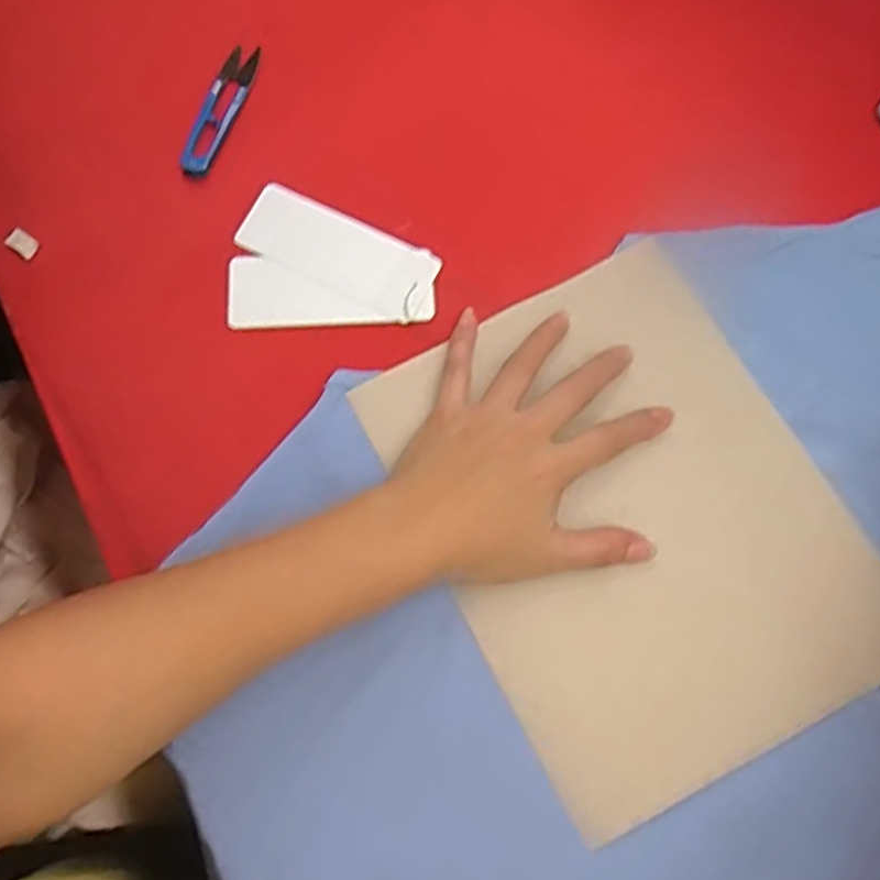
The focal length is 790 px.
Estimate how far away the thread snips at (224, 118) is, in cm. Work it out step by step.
Edge pixels: (257, 46), (191, 178)
True span ~ 9.4 cm
Span in pixels = sqrt((257 - 191)**2 + (178 - 46)**2) = 148 px
Depth = focal length * true span / span in pixels = 790 * 9.4 / 148 = 50.2 cm
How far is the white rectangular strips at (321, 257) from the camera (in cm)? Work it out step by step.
Edge pixels: (229, 264), (441, 264)
True span ~ 12.7 cm
Span in pixels = 441 - 229 = 212 px
Depth = focal length * true span / span in pixels = 790 * 12.7 / 212 = 47.3 cm
